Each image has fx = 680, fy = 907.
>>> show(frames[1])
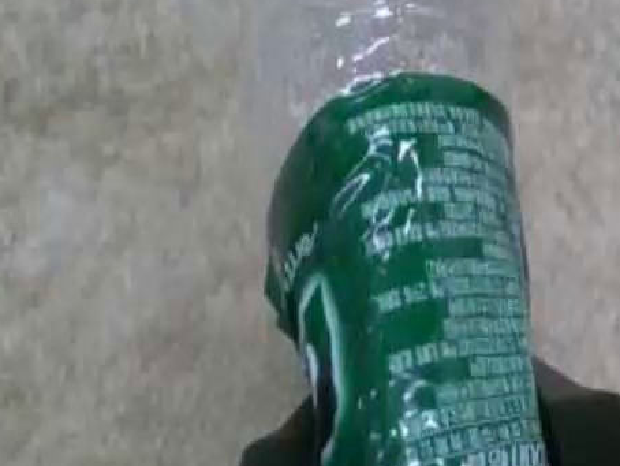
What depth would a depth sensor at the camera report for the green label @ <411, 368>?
94 millimetres.
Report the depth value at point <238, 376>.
139 millimetres.
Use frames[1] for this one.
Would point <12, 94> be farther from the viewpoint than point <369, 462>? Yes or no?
Yes.
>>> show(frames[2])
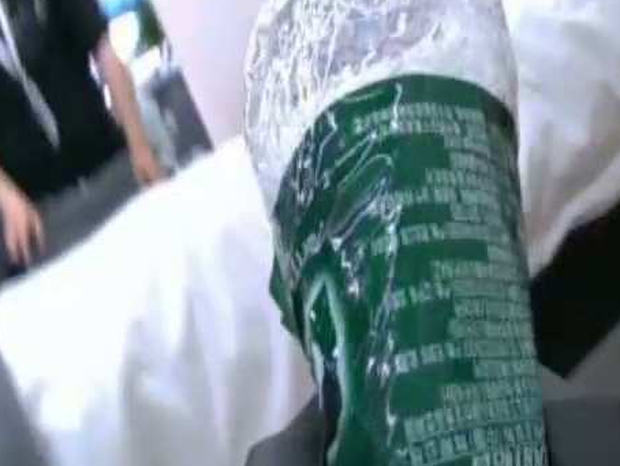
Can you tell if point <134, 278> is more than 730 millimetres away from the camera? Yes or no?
No.
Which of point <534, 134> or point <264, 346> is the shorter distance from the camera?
Point <264, 346>.
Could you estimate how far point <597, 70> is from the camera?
715 millimetres.
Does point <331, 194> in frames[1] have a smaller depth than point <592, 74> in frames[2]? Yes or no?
Yes.
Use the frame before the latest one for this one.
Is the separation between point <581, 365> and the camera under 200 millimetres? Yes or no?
Yes.
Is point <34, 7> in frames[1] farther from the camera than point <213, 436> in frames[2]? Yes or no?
No.
